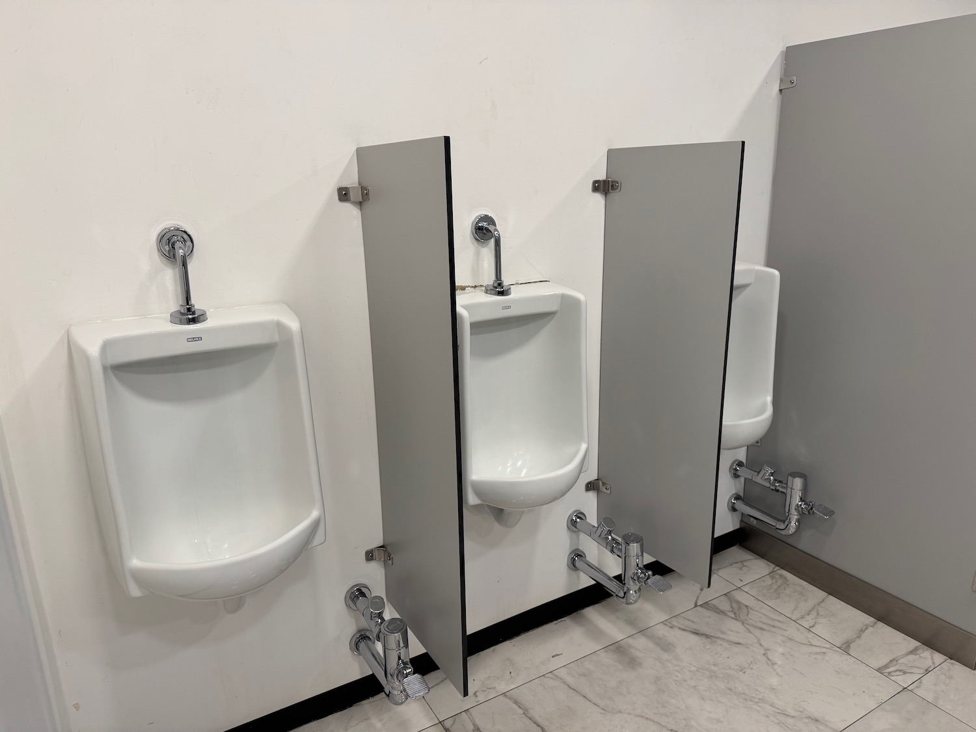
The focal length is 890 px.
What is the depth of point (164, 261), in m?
1.582
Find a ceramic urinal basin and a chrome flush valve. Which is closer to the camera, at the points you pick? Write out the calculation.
Ceramic urinal basin: pixel (200, 448), depth ≈ 162.9 cm
Chrome flush valve: pixel (617, 548), depth ≈ 206.6 cm
Comparison: 162.9 < 206.6
Answer: ceramic urinal basin
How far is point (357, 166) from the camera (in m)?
1.710
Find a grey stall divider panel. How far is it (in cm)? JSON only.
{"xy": [419, 390], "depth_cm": 162.9}
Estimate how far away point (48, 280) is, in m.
1.503
